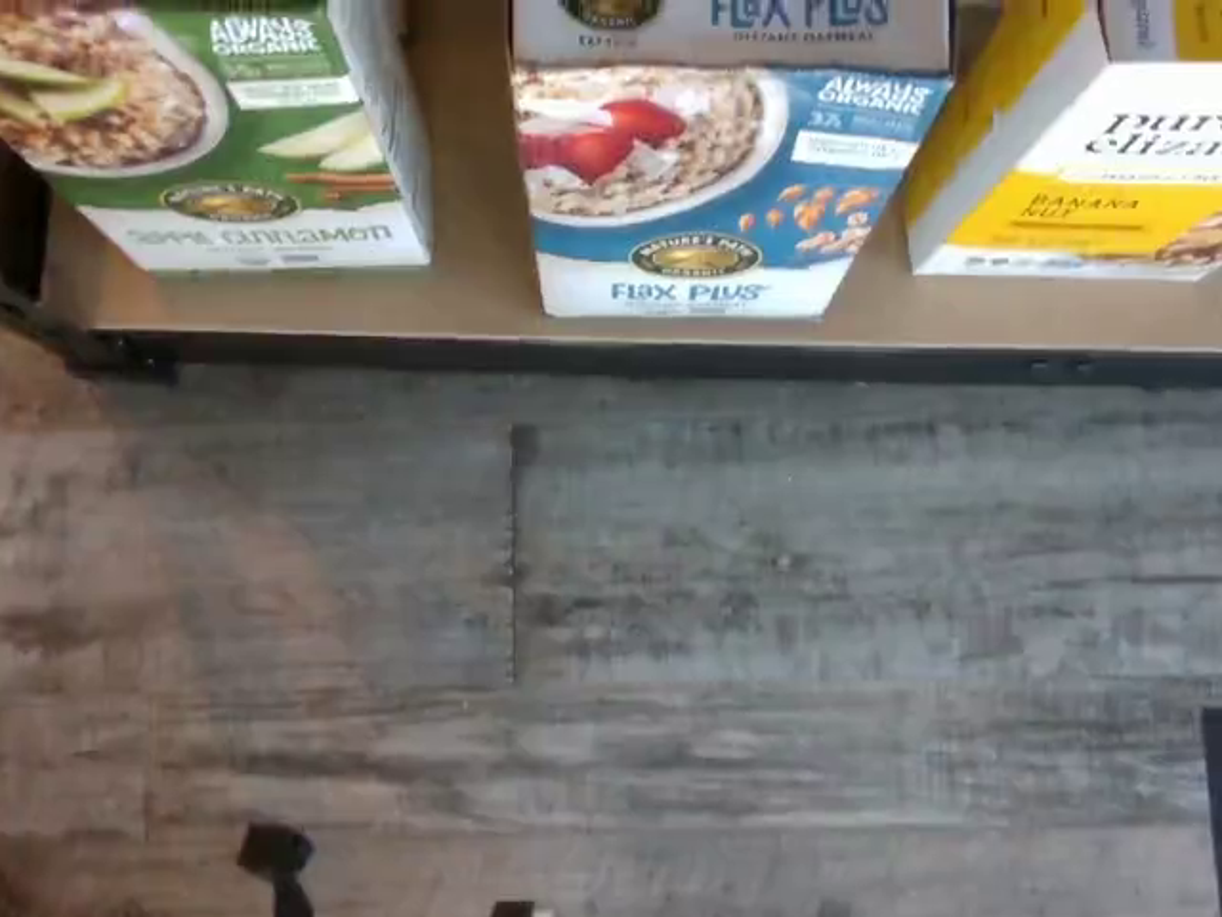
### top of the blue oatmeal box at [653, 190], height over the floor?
27.5 centimeters

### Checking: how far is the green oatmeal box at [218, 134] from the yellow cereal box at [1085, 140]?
28.1 centimeters

